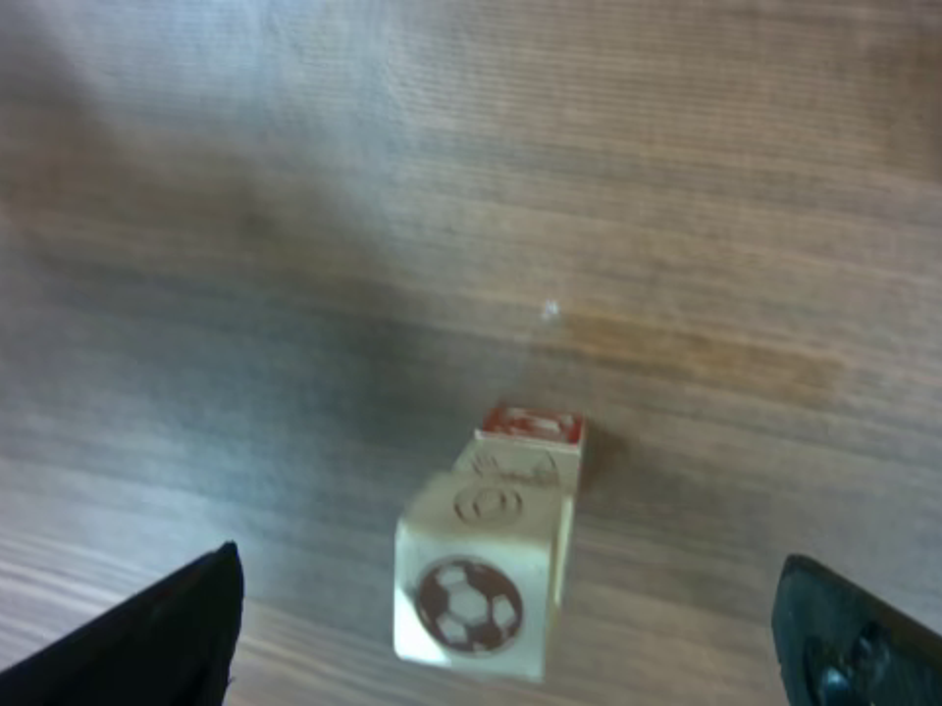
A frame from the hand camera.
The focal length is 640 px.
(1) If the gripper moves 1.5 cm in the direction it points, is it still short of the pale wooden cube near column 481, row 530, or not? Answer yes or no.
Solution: yes
